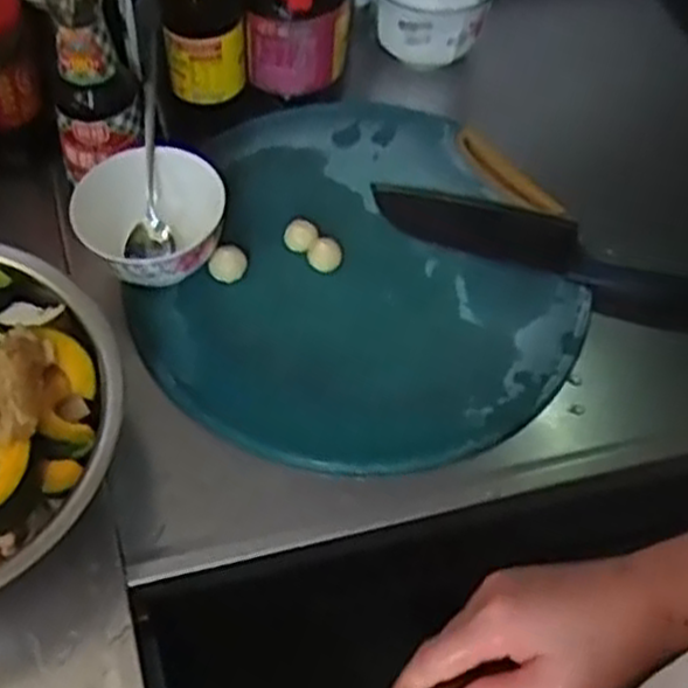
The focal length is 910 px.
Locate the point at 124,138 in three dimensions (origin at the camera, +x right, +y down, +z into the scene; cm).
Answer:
(-16.7, -15.5, 69.2)

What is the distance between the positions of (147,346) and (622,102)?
473 millimetres

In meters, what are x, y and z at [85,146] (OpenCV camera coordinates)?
(-0.195, -0.149, 0.688)

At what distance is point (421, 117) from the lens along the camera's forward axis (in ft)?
2.612

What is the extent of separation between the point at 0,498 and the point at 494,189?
45.6 cm

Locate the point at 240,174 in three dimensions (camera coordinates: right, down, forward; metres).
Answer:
(-0.081, -0.130, 0.709)

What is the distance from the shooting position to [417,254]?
2.357 ft

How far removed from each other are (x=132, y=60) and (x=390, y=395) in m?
0.319

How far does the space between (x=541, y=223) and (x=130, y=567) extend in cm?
41.2

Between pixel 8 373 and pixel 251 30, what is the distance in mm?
366

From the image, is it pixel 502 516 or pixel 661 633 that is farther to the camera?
pixel 502 516

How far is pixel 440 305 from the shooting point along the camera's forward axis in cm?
69.1

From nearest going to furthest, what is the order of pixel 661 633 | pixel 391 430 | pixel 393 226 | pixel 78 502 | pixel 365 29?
pixel 661 633, pixel 78 502, pixel 391 430, pixel 393 226, pixel 365 29

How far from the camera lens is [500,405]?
0.655 metres

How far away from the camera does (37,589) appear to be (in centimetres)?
55.2

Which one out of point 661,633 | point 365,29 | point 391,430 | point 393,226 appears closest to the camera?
point 661,633

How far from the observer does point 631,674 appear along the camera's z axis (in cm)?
42.4

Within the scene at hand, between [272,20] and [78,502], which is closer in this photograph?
[78,502]

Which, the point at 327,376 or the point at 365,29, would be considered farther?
the point at 365,29

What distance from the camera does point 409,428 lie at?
635 millimetres

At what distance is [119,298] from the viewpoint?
0.705m

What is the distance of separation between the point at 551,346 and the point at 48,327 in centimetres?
35.4

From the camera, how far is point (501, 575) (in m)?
0.458
